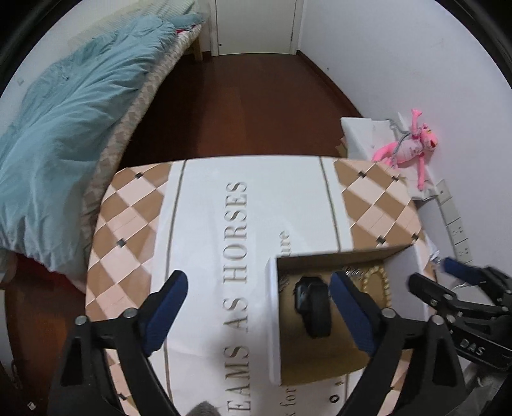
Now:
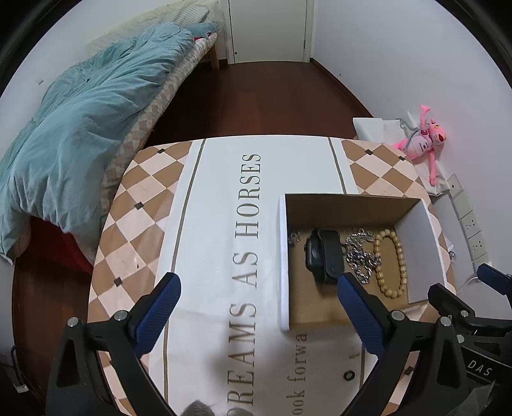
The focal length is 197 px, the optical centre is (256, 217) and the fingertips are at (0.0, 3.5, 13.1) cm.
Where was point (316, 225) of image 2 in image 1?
[305, 267]
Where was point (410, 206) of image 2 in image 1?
[401, 249]
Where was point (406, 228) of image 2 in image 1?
[395, 266]
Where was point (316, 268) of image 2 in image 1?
[304, 312]
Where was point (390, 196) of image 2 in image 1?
[381, 240]
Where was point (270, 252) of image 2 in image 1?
[259, 297]
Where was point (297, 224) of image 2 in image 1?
[286, 270]
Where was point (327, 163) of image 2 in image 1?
[318, 192]
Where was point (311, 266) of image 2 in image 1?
[299, 310]
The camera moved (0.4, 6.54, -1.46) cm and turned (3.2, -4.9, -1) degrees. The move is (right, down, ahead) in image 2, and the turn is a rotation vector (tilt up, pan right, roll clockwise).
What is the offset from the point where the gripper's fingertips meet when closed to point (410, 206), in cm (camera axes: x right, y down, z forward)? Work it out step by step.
Match in image 1: (401, 249)
Lens distortion: too large to triangulate
Estimated depth ≈ 18.7 cm
Right of the camera ≈ 18.9 cm
Down from the camera ≈ -1.3 cm
From the fingertips = (right, down, depth) - fingertips = (18.9, -1.3, 18.7) - (0.0, 3.5, 13.1) = (18.9, -4.8, 5.6) cm
If I closed now, would that point be between the fingertips? no
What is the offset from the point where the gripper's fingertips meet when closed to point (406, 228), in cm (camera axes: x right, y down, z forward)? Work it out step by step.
Match in image 1: (395, 266)
Lens distortion: too large to triangulate
Estimated depth ≈ 20.0 cm
Right of the camera ≈ 19.5 cm
Down from the camera ≈ 1.4 cm
From the fingertips = (right, down, depth) - fingertips = (19.5, 1.4, 20.0) - (0.0, 3.5, 13.1) = (19.5, -2.1, 6.9) cm
If I closed now, would that point be between the fingertips? no
